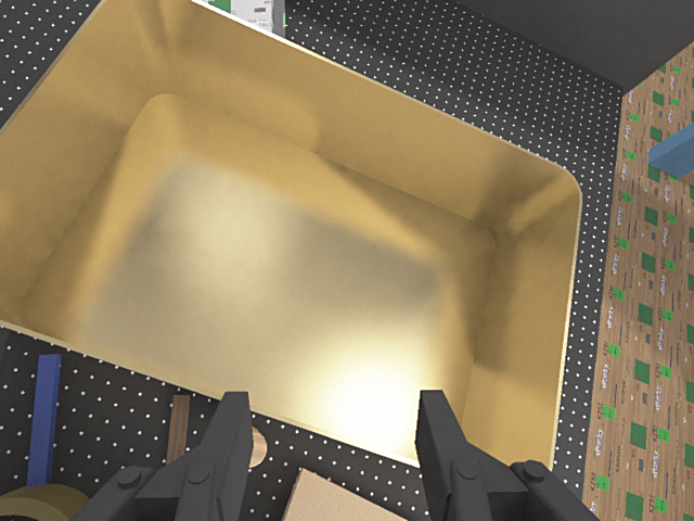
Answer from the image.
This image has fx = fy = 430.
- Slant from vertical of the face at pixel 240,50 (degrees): 0
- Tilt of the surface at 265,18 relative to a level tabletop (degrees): 12
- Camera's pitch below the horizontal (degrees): 67
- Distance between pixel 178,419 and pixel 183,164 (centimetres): 22.1
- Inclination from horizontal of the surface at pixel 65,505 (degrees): 90
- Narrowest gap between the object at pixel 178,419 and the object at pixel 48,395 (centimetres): 7.5
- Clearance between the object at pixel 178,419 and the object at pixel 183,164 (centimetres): 0.4
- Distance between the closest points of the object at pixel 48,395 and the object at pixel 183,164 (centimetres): 0.7
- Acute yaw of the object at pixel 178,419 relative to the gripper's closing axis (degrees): 90
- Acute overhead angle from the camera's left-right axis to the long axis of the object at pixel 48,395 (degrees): 84
